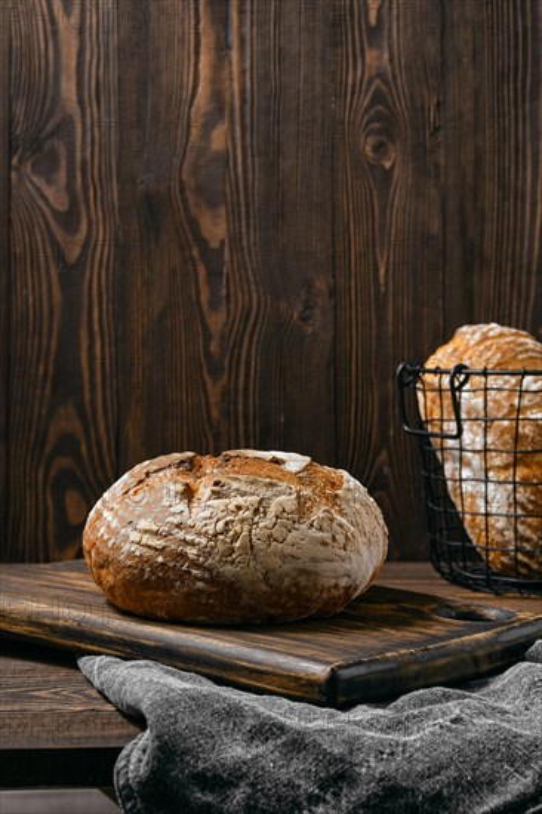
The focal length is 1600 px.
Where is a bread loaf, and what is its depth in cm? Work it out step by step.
Pixel: (234, 539)
Edges: (83, 539), (385, 536)
Apparent size = sqrt((385 - 83)^2 + (539 - 536)^2) = 302 px
Actual size ≈ 21.0 cm
Depth = focal length * actual size / apparent size = 1600 * 21.0 / 302 = 111.3 cm
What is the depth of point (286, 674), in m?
1.025
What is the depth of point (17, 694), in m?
1.049
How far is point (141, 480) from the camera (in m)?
1.173
